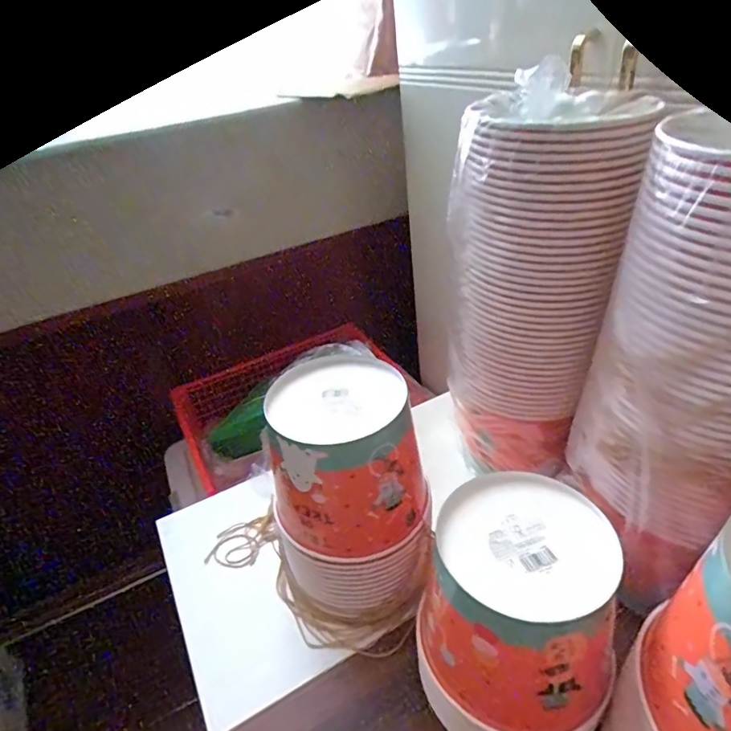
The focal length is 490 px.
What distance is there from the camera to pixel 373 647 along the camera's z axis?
49.0 centimetres

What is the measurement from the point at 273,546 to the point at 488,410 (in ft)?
1.00

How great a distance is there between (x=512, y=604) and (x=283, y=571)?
1.035 ft

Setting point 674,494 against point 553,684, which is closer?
point 553,684

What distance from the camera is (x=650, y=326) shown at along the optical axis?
345 mm

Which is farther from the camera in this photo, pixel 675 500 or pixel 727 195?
pixel 675 500

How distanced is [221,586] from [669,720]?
0.43 metres

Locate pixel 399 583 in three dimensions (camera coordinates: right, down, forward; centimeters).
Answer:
(3.5, 22.1, 49.6)

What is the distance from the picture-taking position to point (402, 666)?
0.47 meters

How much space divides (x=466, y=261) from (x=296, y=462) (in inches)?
11.25

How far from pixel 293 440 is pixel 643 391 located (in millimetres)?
276

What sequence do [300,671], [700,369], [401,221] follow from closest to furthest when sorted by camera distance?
1. [700,369]
2. [300,671]
3. [401,221]

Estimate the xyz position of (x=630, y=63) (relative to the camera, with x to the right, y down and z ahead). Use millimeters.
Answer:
(260, -296, 480)

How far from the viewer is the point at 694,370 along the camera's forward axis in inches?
13.35

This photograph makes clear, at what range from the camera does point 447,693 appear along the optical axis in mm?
396

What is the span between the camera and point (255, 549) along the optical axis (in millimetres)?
590

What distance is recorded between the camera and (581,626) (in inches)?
12.46

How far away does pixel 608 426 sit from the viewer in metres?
0.42

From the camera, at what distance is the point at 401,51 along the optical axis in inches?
69.25

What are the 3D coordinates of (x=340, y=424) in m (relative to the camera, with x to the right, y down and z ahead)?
(-0.022, 0.050, 0.417)

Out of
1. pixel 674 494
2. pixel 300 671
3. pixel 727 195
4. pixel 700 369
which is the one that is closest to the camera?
pixel 727 195

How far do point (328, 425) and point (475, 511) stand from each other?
139mm

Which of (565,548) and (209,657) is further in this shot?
(209,657)
